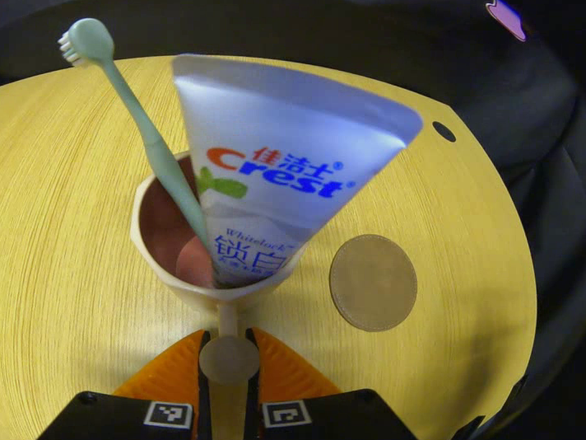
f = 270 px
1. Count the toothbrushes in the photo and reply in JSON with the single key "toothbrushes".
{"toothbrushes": 1}
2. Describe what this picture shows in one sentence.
A gripper with orange fingers is at the handle of a pale cup holding a green toothbrush and a Crest toothpaste tube, on a light wooden table beside a round brown coaster.
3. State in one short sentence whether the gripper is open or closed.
The gripper is closed on the cup's handle.
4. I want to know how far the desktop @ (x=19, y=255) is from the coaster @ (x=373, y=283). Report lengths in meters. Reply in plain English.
The vector from the desktop @ (x=19, y=255) to the coaster @ (x=373, y=283) has a length of 0.373 m.
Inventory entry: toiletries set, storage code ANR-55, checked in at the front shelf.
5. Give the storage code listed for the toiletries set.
ANR-55
